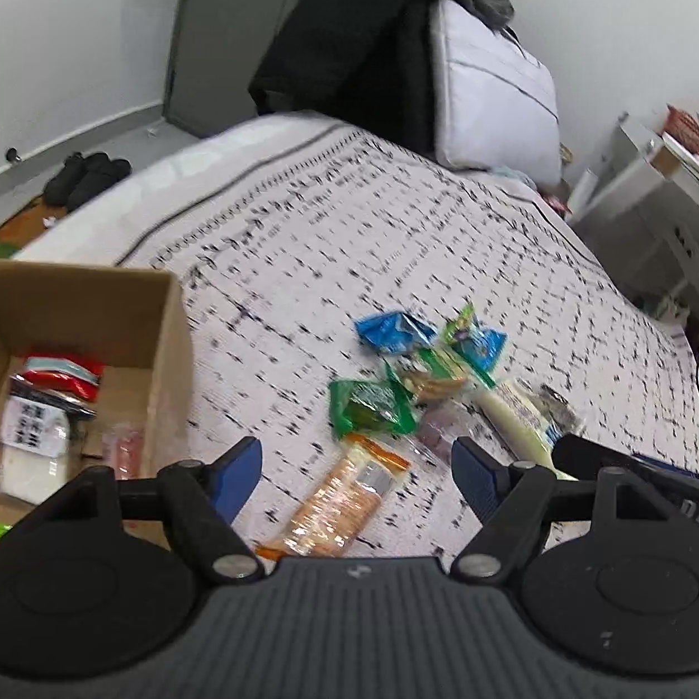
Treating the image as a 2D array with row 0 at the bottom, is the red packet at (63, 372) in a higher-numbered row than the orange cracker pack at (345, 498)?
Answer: Yes.
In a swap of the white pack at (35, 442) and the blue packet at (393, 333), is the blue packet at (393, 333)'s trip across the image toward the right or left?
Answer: Left.
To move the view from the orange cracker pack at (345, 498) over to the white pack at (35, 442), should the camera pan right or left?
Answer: Left.
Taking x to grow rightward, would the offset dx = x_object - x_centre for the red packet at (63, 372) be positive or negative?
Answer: Negative.
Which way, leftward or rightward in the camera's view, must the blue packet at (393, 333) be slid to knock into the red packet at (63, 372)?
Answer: Leftward.
